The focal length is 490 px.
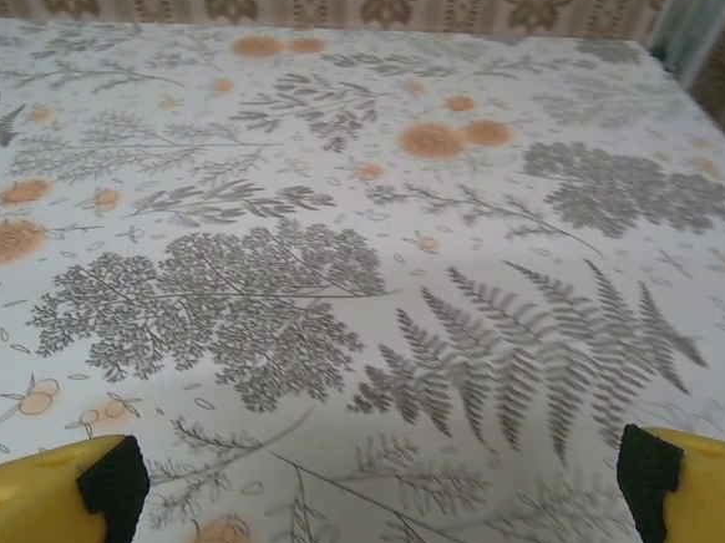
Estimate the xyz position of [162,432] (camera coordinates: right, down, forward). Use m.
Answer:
(-0.074, 0.060, 0.182)

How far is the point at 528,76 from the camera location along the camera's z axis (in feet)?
1.244

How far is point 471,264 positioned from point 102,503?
19.4 cm

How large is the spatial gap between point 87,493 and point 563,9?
0.521m

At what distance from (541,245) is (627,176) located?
95 millimetres

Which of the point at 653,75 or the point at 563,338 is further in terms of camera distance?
the point at 653,75

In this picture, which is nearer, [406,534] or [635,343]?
[406,534]

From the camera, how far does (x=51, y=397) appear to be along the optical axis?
0.189 m

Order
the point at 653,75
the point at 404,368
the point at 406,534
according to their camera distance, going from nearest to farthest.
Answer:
the point at 406,534, the point at 404,368, the point at 653,75

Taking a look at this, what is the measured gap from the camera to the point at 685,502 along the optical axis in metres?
0.074

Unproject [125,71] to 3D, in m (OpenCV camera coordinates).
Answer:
(-0.174, -0.147, 0.359)

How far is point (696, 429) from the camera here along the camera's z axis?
0.188 metres

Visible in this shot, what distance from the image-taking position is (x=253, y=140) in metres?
0.308

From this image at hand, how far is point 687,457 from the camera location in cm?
7.4

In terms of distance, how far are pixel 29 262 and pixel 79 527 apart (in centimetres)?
20.1

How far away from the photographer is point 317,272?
23.7cm

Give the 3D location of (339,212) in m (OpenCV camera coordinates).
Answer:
(-0.012, -0.032, 0.266)

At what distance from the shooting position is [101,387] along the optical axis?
0.193 m

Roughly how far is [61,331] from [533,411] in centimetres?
20.0

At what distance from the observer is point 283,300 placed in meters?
0.224

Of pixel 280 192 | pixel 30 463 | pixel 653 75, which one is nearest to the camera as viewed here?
pixel 30 463

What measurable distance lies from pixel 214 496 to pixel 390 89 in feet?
0.961
